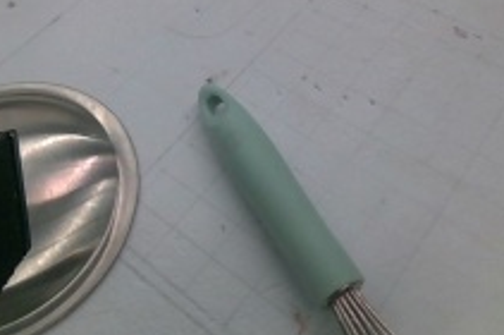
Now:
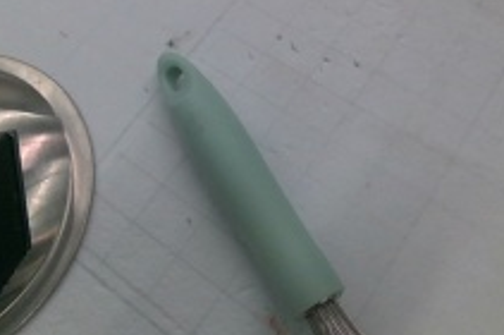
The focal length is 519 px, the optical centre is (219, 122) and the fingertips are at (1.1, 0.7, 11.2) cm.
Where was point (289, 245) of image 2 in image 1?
[313, 240]
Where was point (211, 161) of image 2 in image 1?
[245, 172]
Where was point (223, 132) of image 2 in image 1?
[256, 148]
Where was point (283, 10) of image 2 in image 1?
[307, 56]
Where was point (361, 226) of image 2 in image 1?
[378, 235]
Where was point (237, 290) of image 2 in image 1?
[266, 288]
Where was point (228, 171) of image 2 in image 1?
[260, 179]
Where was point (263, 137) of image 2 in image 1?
[291, 159]
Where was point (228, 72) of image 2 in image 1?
[259, 105]
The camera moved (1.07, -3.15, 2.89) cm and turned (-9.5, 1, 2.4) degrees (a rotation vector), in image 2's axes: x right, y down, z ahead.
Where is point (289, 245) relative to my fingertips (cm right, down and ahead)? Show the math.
In image 1: (313, 240)
Lens distortion: small
Corrected for the turn = (313, 240) rotated by (9.5, -1, -2.4) degrees = (305, 148)
Parallax in y = 148 - 245 = -97 px
Pixels from centre = 148 - 122 = 26 px
Depth = (focal length * move down - pixels from centre * move ahead) / parallax = (519 * (-3.15) - 26 * 2.89) / (-97) = (-1634.85 - 75.14) / (-97) = -1709.99 / (-97) = 17.6 cm
Right of the camera = (x - centre x) * depth / focal length = (289 - 219) * 17.6 / 519 = 2.4 cm
Down from the camera = (y - centre y) * depth / focal length = (245 - 122) * 17.6 / 519 = 4.2 cm
From the fingertips = (right, down, depth) - fingertips = (2.4, 4.2, 17.6) - (1.1, 0.7, 11.2) = (1.3, 3.5, 6.4) cm
Is that point where the fingertips would close? no
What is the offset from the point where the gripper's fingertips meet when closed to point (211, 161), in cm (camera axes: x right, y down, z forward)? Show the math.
In image 1: (245, 172)
Lens distortion: small
Corrected for the turn = (245, 172) rotated by (9.5, -1, -2.4) degrees = (236, 85)
Parallax in y = 85 - 161 = -76 px
Pixels from centre = 85 - 122 = -37 px
Depth = (focal length * move down - pixels from centre * move ahead) / parallax = (519 * (-3.15) - (-37) * 2.89) / (-76) = (-1634.85 - (-106.93)) / (-76) = -1527.92 / (-76) = 20.1 cm
Right of the camera = (x - centre x) * depth / focal length = (211 - 219) * 20.1 / 519 = -0.3 cm
Down from the camera = (y - centre y) * depth / focal length = (161 - 122) * 20.1 / 519 = 1.5 cm
From the fingertips = (right, down, depth) - fingertips = (-0.3, 1.5, 20.1) - (1.1, 0.7, 11.2) = (-1.4, 0.8, 8.9) cm
Is that point where the fingertips would close? no
